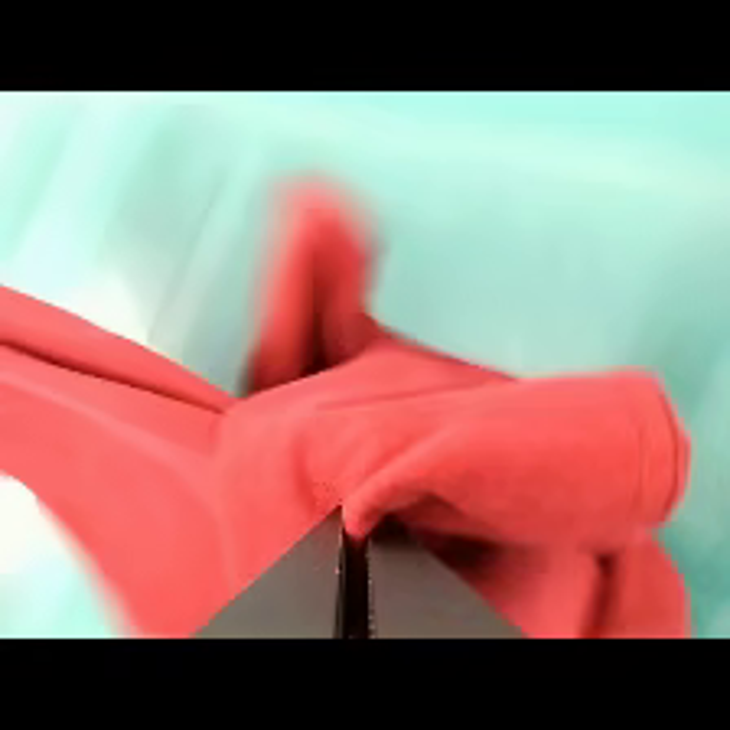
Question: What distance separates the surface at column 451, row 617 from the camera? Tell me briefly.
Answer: Roughly 4.3 in from the viewpoint.

